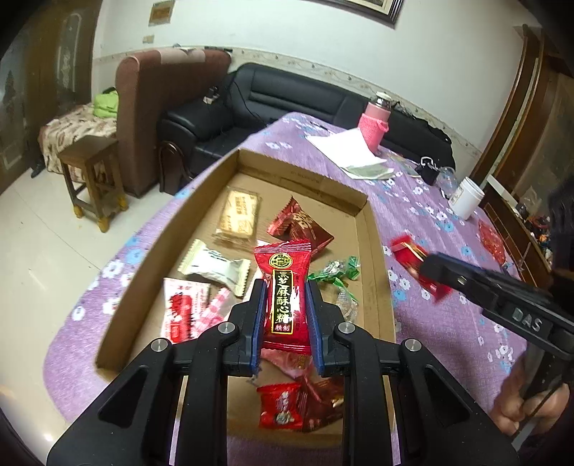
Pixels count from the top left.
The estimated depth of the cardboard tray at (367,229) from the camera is 11.1 inches.
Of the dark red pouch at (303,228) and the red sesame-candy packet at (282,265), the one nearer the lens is the red sesame-candy packet.
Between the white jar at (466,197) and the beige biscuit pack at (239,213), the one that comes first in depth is the beige biscuit pack.
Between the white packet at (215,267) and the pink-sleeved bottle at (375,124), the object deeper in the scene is the pink-sleeved bottle.
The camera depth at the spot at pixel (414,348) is 2.5 inches.
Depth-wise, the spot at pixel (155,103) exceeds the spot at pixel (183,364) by 33.9 inches.
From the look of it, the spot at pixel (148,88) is 31.7 inches from the camera.
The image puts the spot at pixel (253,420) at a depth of 4.5 inches.
